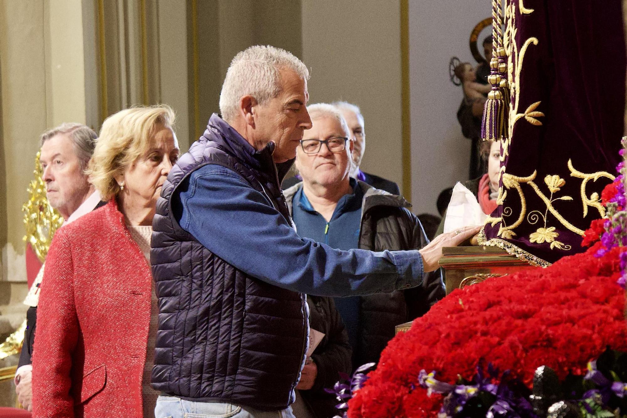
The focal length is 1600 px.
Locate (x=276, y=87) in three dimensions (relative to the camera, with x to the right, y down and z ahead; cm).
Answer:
(-9, -29, 381)

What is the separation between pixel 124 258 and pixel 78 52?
3.83 meters

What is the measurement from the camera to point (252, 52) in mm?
3912

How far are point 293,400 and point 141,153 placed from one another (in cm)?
130

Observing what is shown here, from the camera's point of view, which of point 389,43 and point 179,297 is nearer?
point 179,297

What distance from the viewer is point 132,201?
192 inches

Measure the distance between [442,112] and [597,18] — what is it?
330 inches

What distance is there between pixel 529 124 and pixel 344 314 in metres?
1.82

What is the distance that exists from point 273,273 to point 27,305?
5.03 m

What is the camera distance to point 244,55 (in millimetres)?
3932

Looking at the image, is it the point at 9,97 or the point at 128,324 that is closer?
the point at 128,324

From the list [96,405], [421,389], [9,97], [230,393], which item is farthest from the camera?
[9,97]

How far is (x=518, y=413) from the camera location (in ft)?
7.96

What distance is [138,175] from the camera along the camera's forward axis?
4.81 metres

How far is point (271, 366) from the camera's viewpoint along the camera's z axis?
3500 millimetres

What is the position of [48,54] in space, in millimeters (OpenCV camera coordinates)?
(-1392, -813, 8414)

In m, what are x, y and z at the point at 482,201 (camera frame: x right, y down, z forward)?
(0.68, -0.03, 6.42)

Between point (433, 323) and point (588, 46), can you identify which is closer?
point (433, 323)

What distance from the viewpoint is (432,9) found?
12.2 meters

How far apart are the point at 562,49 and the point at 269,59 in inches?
27.5

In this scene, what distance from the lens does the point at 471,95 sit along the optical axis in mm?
12039

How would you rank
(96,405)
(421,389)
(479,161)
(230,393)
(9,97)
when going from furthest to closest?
(479,161) → (9,97) → (96,405) → (230,393) → (421,389)

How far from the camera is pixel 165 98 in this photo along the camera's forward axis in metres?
9.52
